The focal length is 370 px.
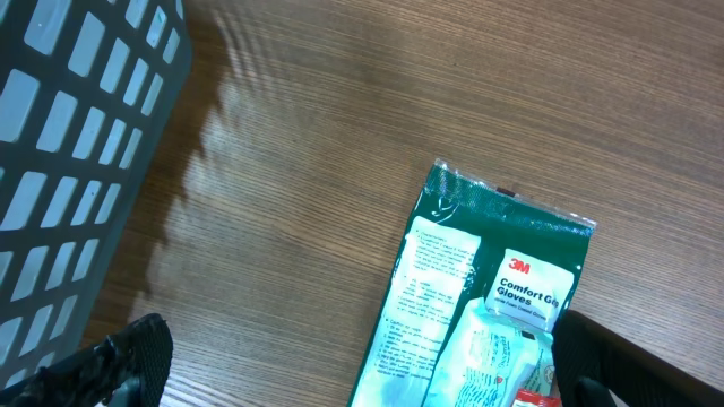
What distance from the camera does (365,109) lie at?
287 mm

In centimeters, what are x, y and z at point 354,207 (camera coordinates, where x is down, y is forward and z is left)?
(0.2, 28.3, 0.7)

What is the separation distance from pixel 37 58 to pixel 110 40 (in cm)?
4.5

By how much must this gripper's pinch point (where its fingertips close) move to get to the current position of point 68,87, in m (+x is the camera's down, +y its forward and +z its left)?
(-0.084, 0.061, 0.126)

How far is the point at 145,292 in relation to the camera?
0.898 ft

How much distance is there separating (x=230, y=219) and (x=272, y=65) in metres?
0.125

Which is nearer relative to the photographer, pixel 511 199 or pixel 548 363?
pixel 548 363

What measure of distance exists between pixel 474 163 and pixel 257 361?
0.225 metres

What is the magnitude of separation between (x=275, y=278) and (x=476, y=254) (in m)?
0.152

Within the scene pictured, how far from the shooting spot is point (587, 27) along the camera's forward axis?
299 millimetres

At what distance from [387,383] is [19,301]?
218 mm

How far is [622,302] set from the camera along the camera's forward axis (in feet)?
0.942

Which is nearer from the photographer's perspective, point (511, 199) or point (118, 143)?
point (118, 143)

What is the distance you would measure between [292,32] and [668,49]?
308 mm

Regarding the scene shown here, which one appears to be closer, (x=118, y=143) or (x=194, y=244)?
(x=118, y=143)

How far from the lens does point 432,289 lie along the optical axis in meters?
0.268

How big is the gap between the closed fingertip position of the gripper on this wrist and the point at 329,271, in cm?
18.7

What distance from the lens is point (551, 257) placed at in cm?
27.6

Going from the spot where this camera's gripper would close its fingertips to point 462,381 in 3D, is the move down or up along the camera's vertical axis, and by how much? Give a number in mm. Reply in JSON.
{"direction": "down", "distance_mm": 82}

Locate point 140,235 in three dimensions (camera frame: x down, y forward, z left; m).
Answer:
(0.024, 0.276, 0.169)

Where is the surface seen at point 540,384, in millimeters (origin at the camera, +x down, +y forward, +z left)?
(115, 233, -113)

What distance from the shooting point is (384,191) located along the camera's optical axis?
0.284m

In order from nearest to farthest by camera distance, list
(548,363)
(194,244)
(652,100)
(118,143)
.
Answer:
(118,143), (548,363), (194,244), (652,100)

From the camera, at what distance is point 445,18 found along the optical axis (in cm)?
29.4

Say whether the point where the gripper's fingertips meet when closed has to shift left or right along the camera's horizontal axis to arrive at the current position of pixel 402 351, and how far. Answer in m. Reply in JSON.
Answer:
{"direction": "right", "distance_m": 0.029}

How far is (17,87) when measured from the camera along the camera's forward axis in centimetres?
13.1

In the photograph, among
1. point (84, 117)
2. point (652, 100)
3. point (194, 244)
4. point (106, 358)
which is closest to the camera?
point (106, 358)
